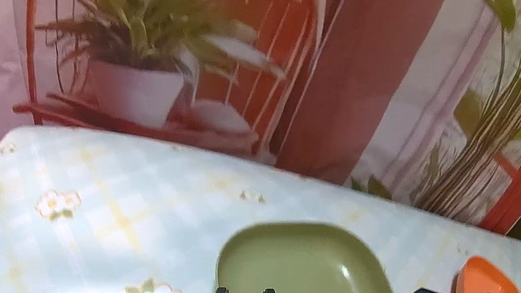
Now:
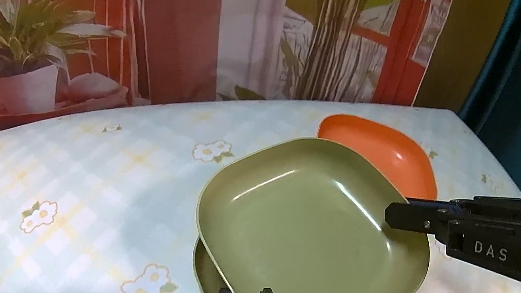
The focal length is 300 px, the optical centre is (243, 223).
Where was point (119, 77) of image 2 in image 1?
[254, 120]
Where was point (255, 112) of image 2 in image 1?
[399, 224]
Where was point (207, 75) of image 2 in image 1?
[349, 155]
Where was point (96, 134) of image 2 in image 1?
[231, 198]
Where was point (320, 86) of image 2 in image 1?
[443, 199]
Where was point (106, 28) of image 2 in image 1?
[265, 60]
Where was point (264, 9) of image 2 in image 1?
[434, 110]
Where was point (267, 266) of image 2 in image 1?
out of view
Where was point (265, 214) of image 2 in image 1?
out of view
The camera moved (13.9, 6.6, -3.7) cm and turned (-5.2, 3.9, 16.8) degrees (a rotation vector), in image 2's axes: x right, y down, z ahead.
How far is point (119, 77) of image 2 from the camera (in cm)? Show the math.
Same point in image 1: (254, 120)
Lens distortion: too large to triangulate
Depth by eye: about 39.5 cm
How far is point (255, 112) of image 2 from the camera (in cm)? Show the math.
Same point in image 1: (399, 224)
Lens distortion: too large to triangulate
Depth by eye: about 37.7 cm
